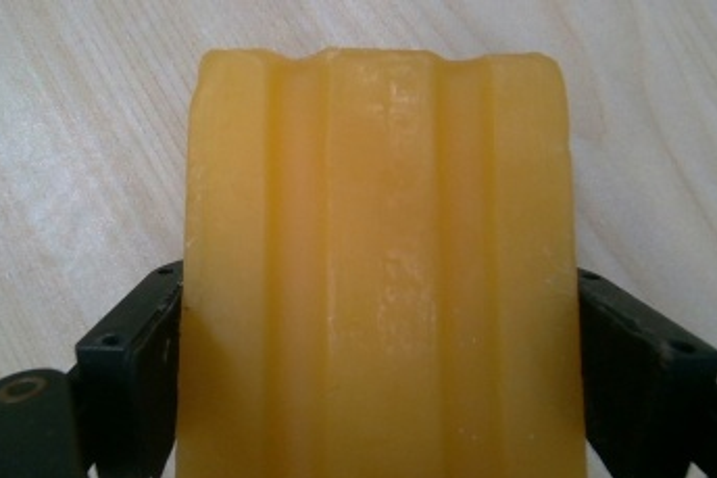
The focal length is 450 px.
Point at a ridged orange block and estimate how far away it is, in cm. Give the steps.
Pixel: (378, 380)
Opposite edges: (186, 275), (574, 275)
Span in pixels = 574 - 186 = 388 px
Real span: about 6.7 cm
Distance from the camera = focal length * real span / span in pixels = 450 * 6.7 / 388 = 7.8 cm
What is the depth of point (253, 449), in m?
0.07
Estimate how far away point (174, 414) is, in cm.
7.8
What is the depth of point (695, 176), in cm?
11.8
